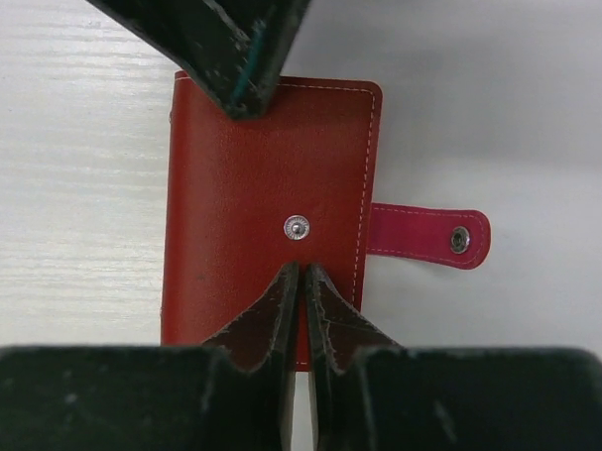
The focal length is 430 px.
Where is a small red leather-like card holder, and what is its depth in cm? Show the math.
Position in the image: (280, 166)
Edges: (168, 207), (368, 217)
Size in pixels = √((368 − 168)² + (217 − 207)²) = 200 px
True size ≈ 7.1 cm
Distance = focal length × true size / size in pixels = 430 × 7.1 / 200 = 15.3 cm
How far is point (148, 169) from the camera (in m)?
0.167
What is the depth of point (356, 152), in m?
0.149
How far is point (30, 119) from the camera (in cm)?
16.1
